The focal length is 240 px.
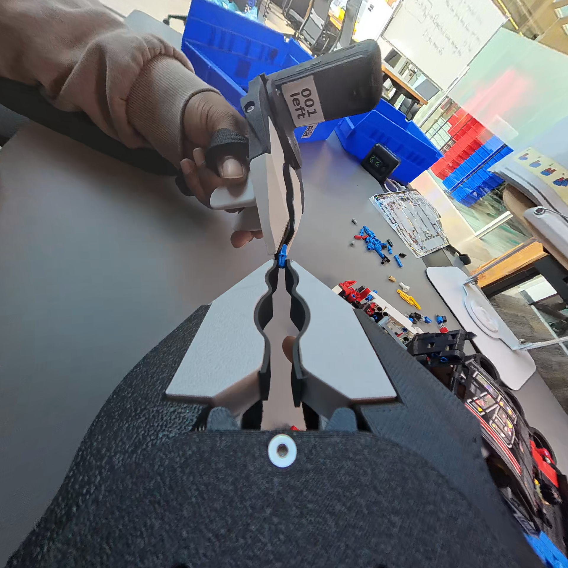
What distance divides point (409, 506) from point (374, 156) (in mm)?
671

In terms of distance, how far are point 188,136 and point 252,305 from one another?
197 millimetres

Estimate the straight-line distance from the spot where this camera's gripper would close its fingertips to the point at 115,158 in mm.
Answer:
230

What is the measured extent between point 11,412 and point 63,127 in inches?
9.94

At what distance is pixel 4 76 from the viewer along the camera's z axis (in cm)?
21.0

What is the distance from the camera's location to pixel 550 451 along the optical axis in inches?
11.44

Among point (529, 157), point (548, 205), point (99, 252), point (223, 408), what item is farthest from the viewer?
point (529, 157)

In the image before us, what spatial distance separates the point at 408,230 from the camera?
49.7cm

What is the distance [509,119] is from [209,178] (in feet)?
17.040

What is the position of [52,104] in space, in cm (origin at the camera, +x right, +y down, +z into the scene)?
(-21.2, -16.5, 21.8)

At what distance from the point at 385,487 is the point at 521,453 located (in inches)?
9.35

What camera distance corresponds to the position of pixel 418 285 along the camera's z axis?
1.321 feet

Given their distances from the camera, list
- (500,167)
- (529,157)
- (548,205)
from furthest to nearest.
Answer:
(500,167)
(529,157)
(548,205)

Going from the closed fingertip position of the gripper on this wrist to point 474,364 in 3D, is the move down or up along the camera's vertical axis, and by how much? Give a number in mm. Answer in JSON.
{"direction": "down", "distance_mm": 89}

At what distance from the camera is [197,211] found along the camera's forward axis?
26.2 centimetres

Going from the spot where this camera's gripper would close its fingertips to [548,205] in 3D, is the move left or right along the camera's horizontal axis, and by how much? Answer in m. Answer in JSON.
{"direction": "right", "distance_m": 0.364}

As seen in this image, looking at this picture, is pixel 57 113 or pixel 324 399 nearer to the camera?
pixel 324 399

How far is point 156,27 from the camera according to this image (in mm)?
481

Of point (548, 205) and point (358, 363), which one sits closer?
point (358, 363)

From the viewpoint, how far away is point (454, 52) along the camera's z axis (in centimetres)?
226.1

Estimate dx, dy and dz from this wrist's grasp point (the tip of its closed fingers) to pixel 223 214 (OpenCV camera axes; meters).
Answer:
(-0.070, -0.067, 0.126)

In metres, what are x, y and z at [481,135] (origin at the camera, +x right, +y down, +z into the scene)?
(3.276, -2.461, 3.954)

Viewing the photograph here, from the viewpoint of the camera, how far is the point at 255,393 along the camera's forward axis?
72mm

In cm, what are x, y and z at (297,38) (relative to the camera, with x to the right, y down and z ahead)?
(21.4, -381.1, 370.1)

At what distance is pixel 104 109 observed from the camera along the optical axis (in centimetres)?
21.3

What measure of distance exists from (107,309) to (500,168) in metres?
0.542

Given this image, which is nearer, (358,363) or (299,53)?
(358,363)
